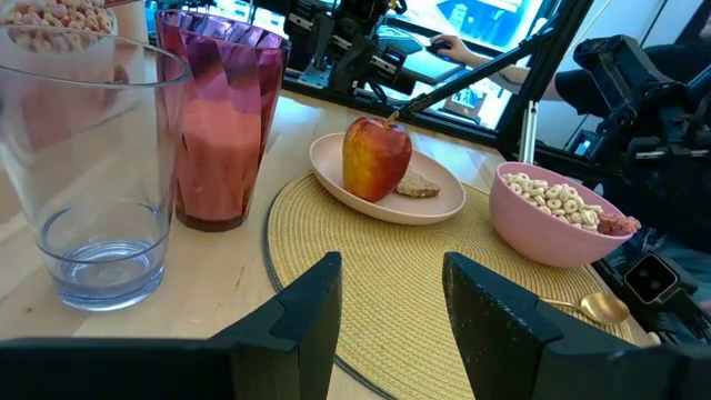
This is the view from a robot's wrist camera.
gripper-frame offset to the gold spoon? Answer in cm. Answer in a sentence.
Head 24.7cm to the right, 17.5cm down and 22.0cm forward.
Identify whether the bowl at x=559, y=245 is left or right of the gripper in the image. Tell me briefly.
Easy: right.
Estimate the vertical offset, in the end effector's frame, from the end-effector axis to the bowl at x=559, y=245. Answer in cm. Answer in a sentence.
The up/down offset of the bowl at x=559, y=245 from the tool axis, in the tool frame, is 11.8cm down.
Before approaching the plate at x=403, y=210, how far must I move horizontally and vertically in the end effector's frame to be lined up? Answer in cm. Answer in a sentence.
Aligning the claw with the plate at x=403, y=210 in gripper coordinates takes 4.1cm to the right and 9.4cm down.
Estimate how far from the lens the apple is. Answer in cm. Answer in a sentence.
It's about 36.8cm away.
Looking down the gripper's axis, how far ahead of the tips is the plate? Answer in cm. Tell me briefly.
Estimated 29.2cm.
